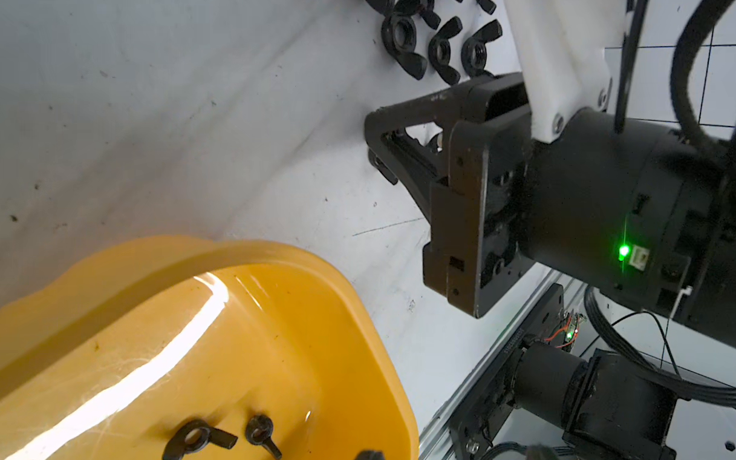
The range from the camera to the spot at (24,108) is 5.2 inches.
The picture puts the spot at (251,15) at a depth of 6.6 inches.
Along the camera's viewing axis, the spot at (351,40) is 7.8 inches out.
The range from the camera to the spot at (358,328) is 5.3 inches.
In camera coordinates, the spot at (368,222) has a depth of 9.1 inches.
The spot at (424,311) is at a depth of 11.0 inches.
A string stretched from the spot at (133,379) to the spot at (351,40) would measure 6.2 inches.
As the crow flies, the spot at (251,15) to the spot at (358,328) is 4.7 inches.
